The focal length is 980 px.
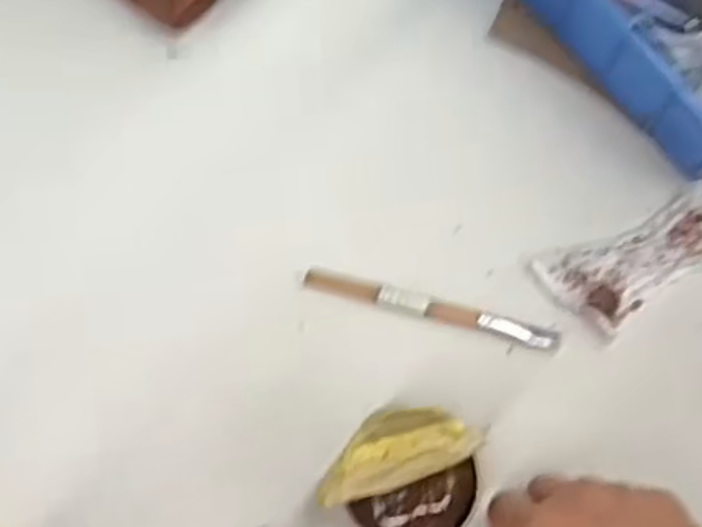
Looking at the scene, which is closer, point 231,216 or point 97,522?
point 97,522

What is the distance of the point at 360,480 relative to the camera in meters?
0.402

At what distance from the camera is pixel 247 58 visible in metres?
0.547

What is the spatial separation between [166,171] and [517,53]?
0.661 ft

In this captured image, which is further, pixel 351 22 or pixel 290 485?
pixel 351 22

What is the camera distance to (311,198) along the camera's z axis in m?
0.515

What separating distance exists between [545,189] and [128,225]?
0.222 meters

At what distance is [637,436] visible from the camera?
0.473m

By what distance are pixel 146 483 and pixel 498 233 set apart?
21.3 cm

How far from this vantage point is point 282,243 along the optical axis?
50.7 centimetres

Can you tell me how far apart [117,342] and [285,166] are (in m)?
0.128

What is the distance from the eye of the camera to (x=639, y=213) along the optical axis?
19.78 inches

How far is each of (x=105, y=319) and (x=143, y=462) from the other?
79 mm

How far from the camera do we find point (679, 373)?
1.572 feet

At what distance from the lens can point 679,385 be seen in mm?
479

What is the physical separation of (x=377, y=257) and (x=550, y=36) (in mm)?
155

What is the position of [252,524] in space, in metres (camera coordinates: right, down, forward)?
(-0.046, 0.121, 0.455)

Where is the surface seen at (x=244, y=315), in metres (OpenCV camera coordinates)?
(-0.054, 0.026, 0.498)

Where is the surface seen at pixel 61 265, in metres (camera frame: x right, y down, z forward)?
(-0.152, 0.001, 0.518)

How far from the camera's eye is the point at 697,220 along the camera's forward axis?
0.498m
